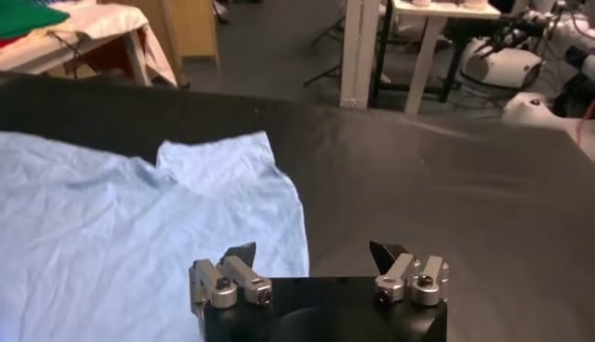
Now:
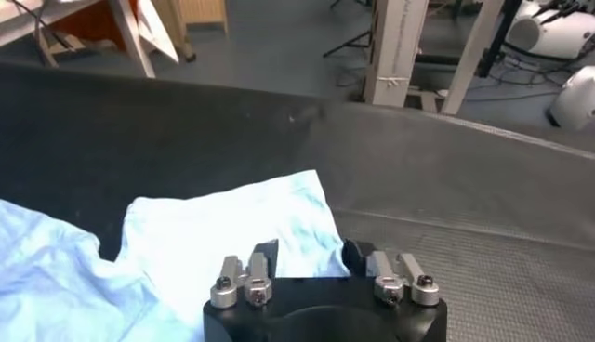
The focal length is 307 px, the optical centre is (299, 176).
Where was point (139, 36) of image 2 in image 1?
[146, 65]
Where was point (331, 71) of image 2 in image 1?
[310, 97]
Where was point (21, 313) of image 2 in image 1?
[107, 193]
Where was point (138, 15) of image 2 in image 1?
[145, 48]
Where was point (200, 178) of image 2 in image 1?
[199, 139]
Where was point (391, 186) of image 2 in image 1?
[310, 141]
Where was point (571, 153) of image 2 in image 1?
[418, 126]
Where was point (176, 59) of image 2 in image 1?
[175, 84]
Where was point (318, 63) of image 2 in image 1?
[299, 91]
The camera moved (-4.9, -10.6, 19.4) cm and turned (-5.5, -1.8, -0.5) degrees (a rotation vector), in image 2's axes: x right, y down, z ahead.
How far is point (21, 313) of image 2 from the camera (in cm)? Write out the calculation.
Match in image 1: (107, 193)
Lens distortion: small
With the camera's turn undone = (107, 193) rotated by (5.5, 1.8, 0.5) degrees = (120, 162)
Parallax in y = 162 - 313 = -151 px
Pixels from centre = 162 - 176 = -14 px
Depth = (focal length × move down - pixels from centre × move ahead) / parallax = (307 × (-10.6) - (-14) × 19.4) / (-151) = (-3254.2 - (-271.6)) / (-151) = -2982.6 / (-151) = 19.8 cm
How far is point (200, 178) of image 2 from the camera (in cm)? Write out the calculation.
Match in image 1: (199, 139)
Lens distortion: small
With the camera's turn undone = (199, 139) rotated by (5.5, 1.8, 0.5) degrees = (208, 108)
Parallax in y = 108 - 178 = -70 px
Pixels from centre = 108 - 176 = -68 px
Depth = (focal length × move down - pixels from centre × move ahead) / parallax = (307 × (-10.6) - (-68) × 19.4) / (-70) = (-3254.2 - (-1319.2)) / (-70) = -1935 / (-70) = 27.6 cm
